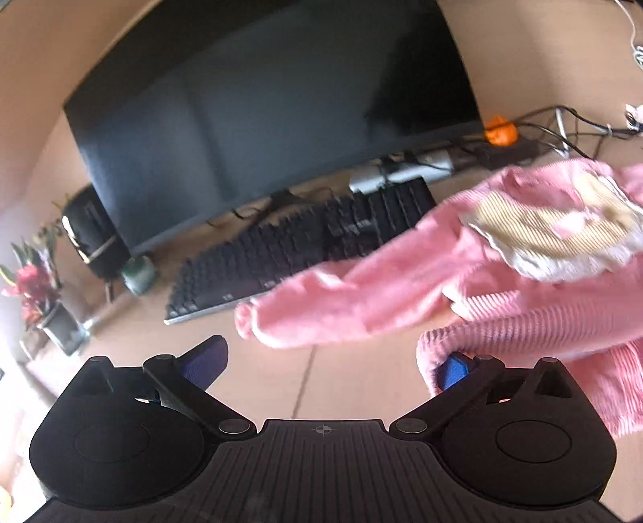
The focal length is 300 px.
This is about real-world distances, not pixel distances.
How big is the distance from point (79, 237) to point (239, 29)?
0.642 m

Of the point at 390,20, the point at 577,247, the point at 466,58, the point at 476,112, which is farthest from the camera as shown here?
the point at 466,58

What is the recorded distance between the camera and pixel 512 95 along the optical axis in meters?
0.385

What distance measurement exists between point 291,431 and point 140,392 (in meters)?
0.058

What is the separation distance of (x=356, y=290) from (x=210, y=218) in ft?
1.140

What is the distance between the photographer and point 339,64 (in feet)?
1.098

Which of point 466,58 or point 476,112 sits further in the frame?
point 466,58

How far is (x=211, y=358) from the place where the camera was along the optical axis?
0.376 ft

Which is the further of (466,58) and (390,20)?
(466,58)

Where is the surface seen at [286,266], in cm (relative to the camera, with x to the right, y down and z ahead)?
(-4.8, 0.2, 40.5)

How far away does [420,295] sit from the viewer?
280 mm

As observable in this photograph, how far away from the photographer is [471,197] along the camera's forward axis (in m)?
0.327

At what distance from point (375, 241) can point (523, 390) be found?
30.6 centimetres

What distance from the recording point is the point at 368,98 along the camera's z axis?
355 mm

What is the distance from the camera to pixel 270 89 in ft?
1.225

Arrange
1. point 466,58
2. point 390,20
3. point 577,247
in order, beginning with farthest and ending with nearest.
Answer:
1. point 466,58
2. point 390,20
3. point 577,247

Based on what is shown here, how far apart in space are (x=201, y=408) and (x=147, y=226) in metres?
0.629

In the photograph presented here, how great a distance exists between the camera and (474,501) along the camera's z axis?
3.5 cm

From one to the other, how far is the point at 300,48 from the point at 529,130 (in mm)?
414

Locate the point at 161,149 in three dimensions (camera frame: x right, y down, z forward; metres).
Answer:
(-0.291, -0.209, 0.460)

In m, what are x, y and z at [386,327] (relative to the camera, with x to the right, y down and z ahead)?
(0.065, 0.063, 0.295)

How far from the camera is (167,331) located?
48.2 cm

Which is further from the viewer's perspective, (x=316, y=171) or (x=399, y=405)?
(x=316, y=171)
